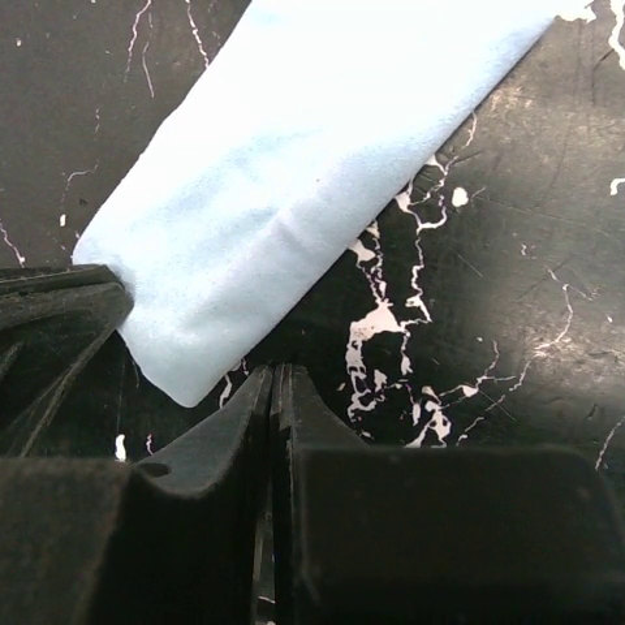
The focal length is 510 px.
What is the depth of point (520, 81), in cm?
11.8
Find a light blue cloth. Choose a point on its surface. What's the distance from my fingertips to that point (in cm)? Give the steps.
Where the fingertips would meet: pixel (275, 375), depth ≈ 14.9 cm
Light blue cloth: pixel (326, 100), depth ≈ 13.1 cm
Forward = object depth − fingertip depth = 13.1 − 14.9 = -1.8 cm
Right of the fingertips ≈ 1.4 cm
Down from the fingertips ≈ -7.2 cm
Straight-line distance = √(forward² + right² + down²) = √((-1.8)² + 1.4² + (-7.2)²) = 7.6 cm
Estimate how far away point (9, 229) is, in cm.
16.8
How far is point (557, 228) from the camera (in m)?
0.123
